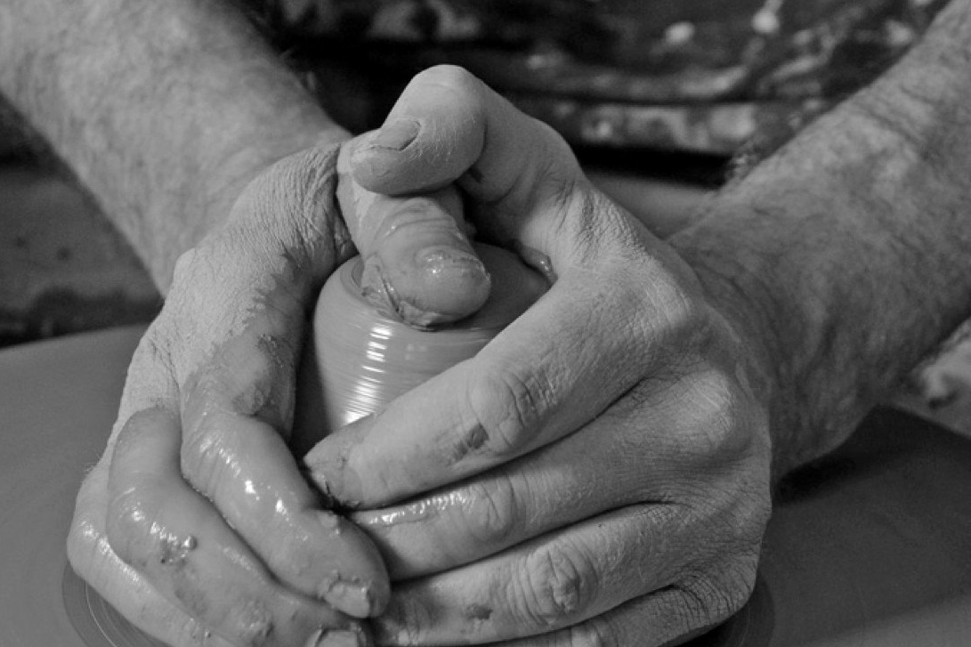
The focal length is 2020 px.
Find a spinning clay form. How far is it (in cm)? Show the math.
Pixel: (392, 346)
Edge pixels: (299, 392), (538, 274)
Span in the image = √((538 − 299)² + (392 − 274)²) = 267 px
Actual span ≈ 6.8 cm
Depth = focal length × actual span / span in the image = 2020 × 6.8 / 267 = 51.4 cm
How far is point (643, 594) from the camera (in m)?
0.512
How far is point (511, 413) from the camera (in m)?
0.479
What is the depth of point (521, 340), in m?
0.490
